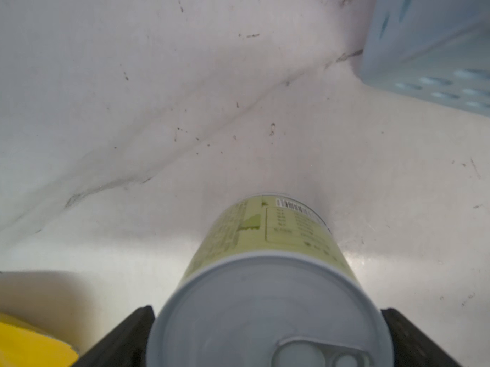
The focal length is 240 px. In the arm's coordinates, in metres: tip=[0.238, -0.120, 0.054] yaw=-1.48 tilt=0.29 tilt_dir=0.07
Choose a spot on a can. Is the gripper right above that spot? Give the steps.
Can: pixel (271, 329)
Spot straight below the gripper: (268, 321)
Gap right in the picture ~ 0.000 m
Gap up in the picture ~ 0.015 m (measured parallel to the ground, though from here the point appears below the landing spot)
Picture right, in the arm's axes = (cos(yaw), sin(yaw)) = (cos(-1.48), sin(-1.48)) = (0.091, -0.996)
Picture up, in the arm's axes = (-sin(yaw), cos(yaw)) = (0.996, 0.091)
Move = gap right * picture right + gap up * picture up = 0.000 * (0.091, -0.996) + 0.015 * (0.996, 0.091) = (0.015, 0.001) m
New position = tip + move = (0.238, -0.120) + (0.015, 0.001) = (0.253, -0.119) m
Distance to move = sqrt(0.015**2 + 0.001**2) = 0.015 m
Lined up (within 0.02 m)? 0.015 < 0.02, so yes
